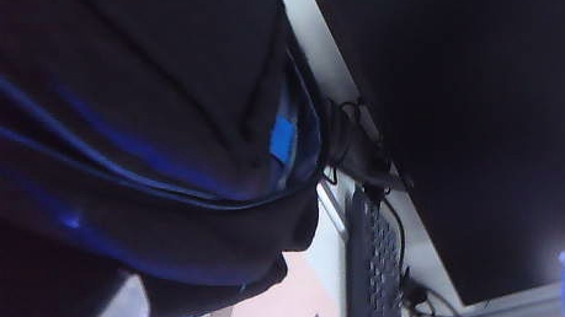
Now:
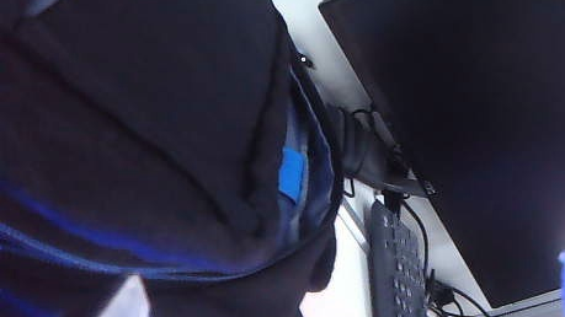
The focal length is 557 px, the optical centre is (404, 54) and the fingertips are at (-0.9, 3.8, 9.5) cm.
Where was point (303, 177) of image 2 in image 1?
[292, 144]
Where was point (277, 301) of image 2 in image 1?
[264, 239]
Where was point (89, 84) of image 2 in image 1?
[119, 18]
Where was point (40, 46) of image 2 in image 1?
out of view
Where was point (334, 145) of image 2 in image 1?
[323, 117]
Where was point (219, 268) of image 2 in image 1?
[219, 188]
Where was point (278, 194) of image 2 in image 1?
[269, 153]
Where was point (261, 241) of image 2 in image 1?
[257, 170]
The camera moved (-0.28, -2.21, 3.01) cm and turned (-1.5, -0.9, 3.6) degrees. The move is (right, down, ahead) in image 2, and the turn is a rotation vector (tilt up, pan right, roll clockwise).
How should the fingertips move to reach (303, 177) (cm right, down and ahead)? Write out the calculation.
Match in image 1: (292, 144)
Lens distortion: small
With the camera's turn undone = (292, 144) rotated by (1.5, 0.9, -3.6) degrees = (307, 135)
Parallax in y = 135 - 177 = -42 px
Pixels from centre = 135 - 54 = 81 px
Depth = (focal length * move down - pixels from centre * move ahead) / parallax = (557 * (-2.21) - 81 * 3.01) / (-42) = (-1230.97 - 243.81) / (-42) = -1474.78 / (-42) = 35.1 cm
Right of the camera = (x - centre x) * depth / focal length = (303 - 404) * 35.1 / 557 = -6.4 cm
Down from the camera = (y - centre y) * depth / focal length = (177 - 54) * 35.1 / 557 = 7.8 cm
From the fingertips = (right, down, depth) - fingertips = (-6.4, 7.8, 35.1) - (-0.9, 3.8, 9.5) = (-5.5, 4.0, 25.6) cm
Would closing now pinch that exact spot? no
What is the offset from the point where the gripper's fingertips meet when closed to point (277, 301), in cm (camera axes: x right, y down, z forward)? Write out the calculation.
Match in image 1: (264, 239)
Lens distortion: small
With the camera's turn undone = (264, 239) rotated by (1.5, 0.9, -3.6) degrees = (286, 230)
Parallax in y = 230 - 301 = -71 px
Pixels from centre = 230 - 54 = 176 px
Depth = (focal length * move down - pixels from centre * move ahead) / parallax = (557 * (-2.21) - 176 * 3.01) / (-71) = (-1230.97 - 529.76) / (-71) = -1760.73 / (-71) = 24.8 cm
Right of the camera = (x - centre x) * depth / focal length = (277 - 404) * 24.8 / 557 = -5.7 cm
Down from the camera = (y - centre y) * depth / focal length = (301 - 54) * 24.8 / 557 = 11.0 cm
From the fingertips = (right, down, depth) - fingertips = (-5.7, 11.0, 24.8) - (-0.9, 3.8, 9.5) = (-4.8, 7.2, 15.3) cm
Would closing now pinch that exact spot? no
